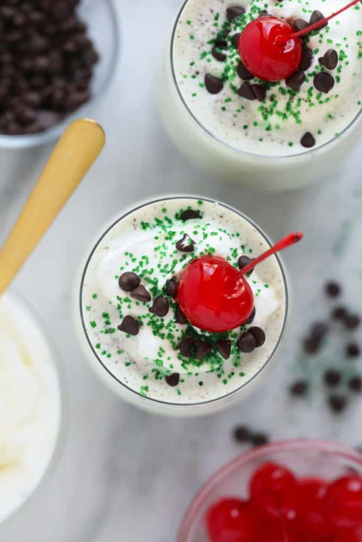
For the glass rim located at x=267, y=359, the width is 70 mm.
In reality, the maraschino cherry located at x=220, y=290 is 24 mm wide.
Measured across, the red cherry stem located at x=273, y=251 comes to 2 mm.
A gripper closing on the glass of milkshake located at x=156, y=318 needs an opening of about 72 mm.
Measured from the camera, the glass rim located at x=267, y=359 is 360 mm away.
